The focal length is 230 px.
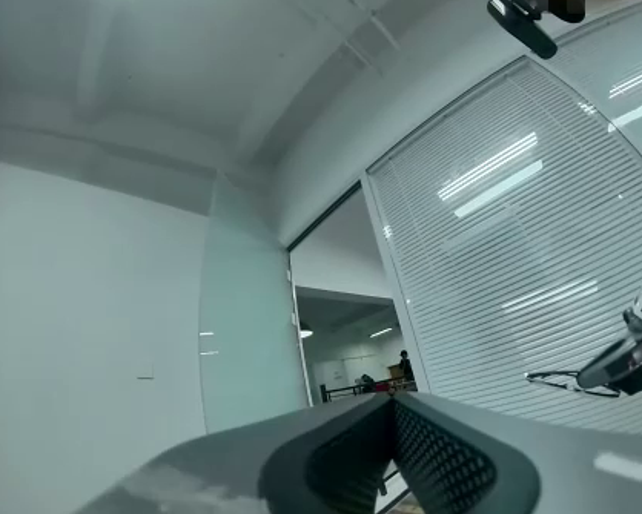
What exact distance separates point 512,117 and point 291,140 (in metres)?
1.90

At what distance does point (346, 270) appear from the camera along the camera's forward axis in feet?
8.26

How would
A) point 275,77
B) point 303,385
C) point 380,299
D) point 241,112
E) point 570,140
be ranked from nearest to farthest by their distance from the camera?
point 570,140
point 303,385
point 275,77
point 241,112
point 380,299

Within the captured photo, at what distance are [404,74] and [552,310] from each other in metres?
1.54

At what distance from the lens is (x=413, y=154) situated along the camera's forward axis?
107.9 cm

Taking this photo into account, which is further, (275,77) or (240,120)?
(240,120)

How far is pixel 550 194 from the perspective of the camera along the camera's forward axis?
54.5 cm

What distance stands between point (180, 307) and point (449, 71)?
197.9cm

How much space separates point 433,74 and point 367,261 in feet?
6.98

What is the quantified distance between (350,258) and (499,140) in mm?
2036

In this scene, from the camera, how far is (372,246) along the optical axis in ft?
9.91

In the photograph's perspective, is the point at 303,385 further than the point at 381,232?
Yes

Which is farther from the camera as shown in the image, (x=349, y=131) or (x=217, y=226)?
(x=349, y=131)

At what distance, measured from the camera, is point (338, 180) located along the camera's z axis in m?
1.44

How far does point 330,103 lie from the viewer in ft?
6.04

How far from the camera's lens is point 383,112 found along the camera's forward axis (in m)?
1.27

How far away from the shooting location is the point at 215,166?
6.769 feet

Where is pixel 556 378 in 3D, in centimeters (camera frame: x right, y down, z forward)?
(70.3, 37.9, 42.1)

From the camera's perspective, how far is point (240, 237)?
1256mm

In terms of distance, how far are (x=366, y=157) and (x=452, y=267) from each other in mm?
829

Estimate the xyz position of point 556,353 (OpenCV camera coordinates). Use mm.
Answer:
(708, 301, 442)

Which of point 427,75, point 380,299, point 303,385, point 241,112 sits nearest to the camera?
point 427,75

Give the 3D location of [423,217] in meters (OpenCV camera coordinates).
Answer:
(0.450, -0.186, 0.962)
